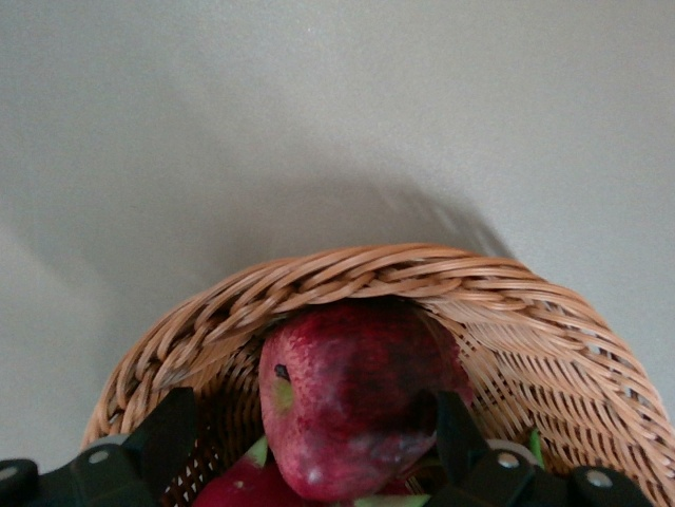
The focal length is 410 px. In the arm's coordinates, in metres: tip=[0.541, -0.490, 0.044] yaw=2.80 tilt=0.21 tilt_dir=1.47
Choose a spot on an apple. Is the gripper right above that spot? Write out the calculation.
Apple: at (353, 413)
Spot straight below the gripper: (315, 412)
Gap right in the picture ≈ 0.014 m
Gap up in the picture ≈ 0.019 m
Picture right, in the arm's axes = (cos(yaw), sin(yaw)) = (cos(2.80), sin(2.80)) = (-0.942, 0.335)
Picture up, in the arm's axes = (-sin(yaw), cos(yaw)) = (-0.335, -0.942)
Move = gap right * picture right + gap up * picture up = 0.014 * (-0.942, 0.335) + 0.019 * (-0.335, -0.942) = (-0.020, -0.013) m
Target = tip + move = (0.541, -0.490) + (-0.020, -0.013) = (0.521, -0.503) m
Length of the move = sqrt((-0.020)^2 + (-0.013)^2) = 0.024 m
Lined up (within 0.02 m)? 0.024 >= 0.02, so no
